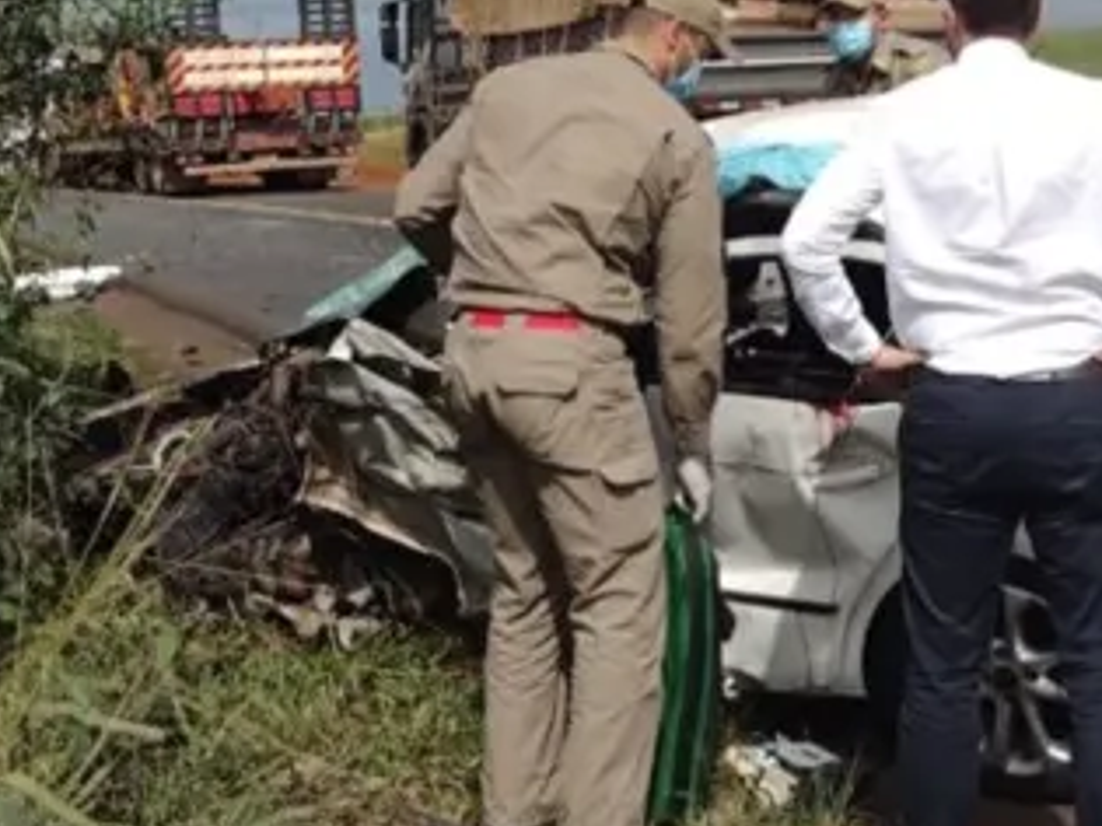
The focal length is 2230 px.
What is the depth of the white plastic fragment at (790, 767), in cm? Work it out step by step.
Opposite edges: (731, 775), (840, 755)
Real size ≈ 24.8 cm
Size in pixels = √((840 - 731)² + (775 - 755)²) = 111 px
Depth = focal length × real size / size in pixels = 2230 × 24.8 / 111 = 498.2 cm
